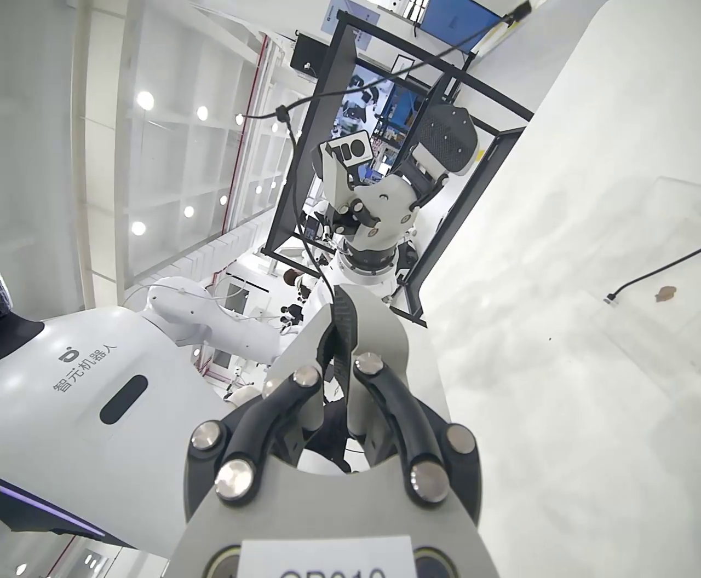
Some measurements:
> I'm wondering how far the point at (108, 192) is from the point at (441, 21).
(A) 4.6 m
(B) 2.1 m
A
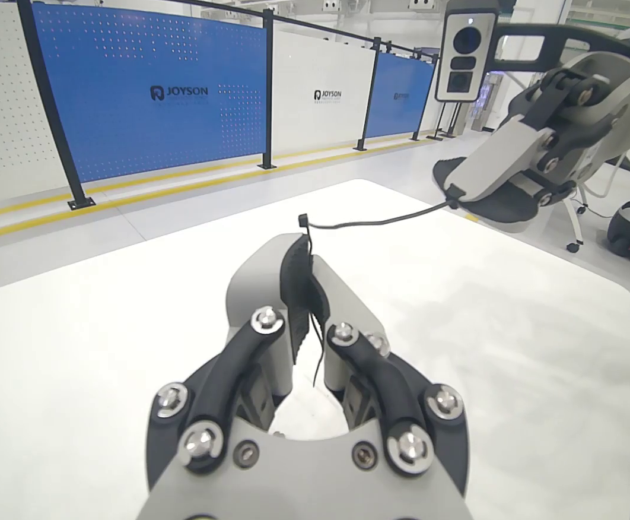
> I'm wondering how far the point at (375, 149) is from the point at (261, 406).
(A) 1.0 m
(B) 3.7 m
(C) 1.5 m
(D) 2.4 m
B
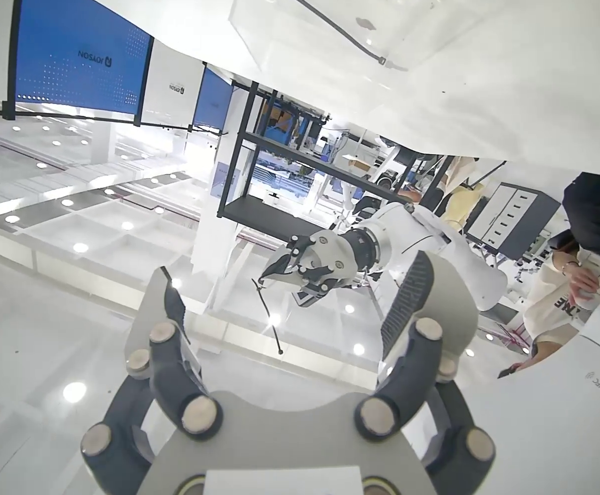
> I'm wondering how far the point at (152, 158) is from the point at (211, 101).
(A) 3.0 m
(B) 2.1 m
B
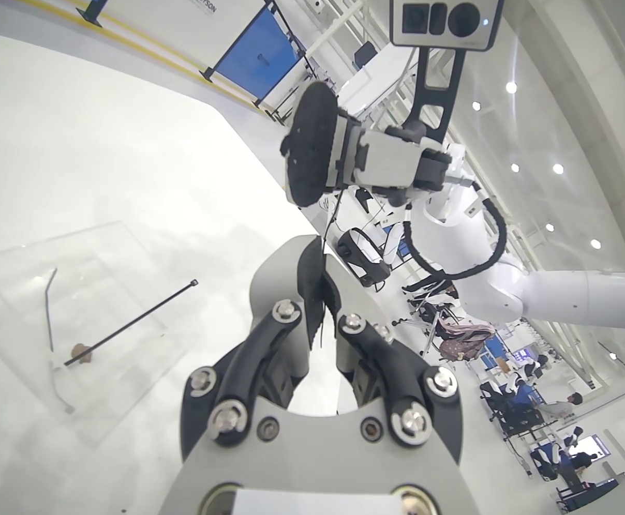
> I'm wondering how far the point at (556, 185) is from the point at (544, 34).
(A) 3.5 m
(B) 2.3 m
B
